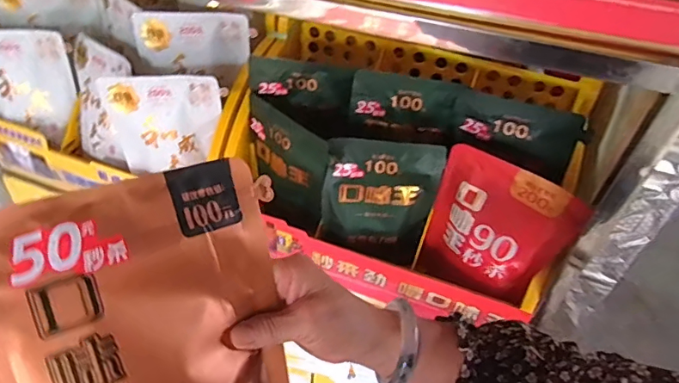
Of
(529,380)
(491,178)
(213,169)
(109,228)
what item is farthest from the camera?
(491,178)

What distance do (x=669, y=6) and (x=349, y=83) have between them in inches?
14.20

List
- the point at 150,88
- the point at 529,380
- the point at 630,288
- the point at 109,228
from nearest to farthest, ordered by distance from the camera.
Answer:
1. the point at 109,228
2. the point at 529,380
3. the point at 150,88
4. the point at 630,288

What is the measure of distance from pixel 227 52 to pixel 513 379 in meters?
0.591

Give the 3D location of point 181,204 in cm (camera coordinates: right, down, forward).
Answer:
(-9.6, 0.8, 28.7)

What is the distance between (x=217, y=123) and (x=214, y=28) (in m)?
0.138

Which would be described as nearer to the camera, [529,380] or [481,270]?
[529,380]

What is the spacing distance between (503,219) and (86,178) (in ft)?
2.179

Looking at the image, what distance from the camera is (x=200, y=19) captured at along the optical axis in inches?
27.71

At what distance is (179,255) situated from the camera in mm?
282

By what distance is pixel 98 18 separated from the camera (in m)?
0.803

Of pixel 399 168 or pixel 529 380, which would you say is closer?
pixel 529 380

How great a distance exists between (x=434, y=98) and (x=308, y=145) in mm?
177

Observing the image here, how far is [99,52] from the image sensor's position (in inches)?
28.99

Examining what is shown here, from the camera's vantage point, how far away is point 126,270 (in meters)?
0.262

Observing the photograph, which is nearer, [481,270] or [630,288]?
[481,270]

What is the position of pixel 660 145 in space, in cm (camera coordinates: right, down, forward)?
(28.8, -4.1, 46.5)

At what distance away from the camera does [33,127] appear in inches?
31.28

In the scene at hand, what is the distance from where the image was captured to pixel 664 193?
790mm

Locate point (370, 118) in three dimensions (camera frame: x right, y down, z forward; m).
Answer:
(0.041, -0.101, 0.683)

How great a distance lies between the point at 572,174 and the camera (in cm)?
63.2

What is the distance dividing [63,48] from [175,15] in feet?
0.725

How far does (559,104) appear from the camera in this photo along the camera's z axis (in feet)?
2.427
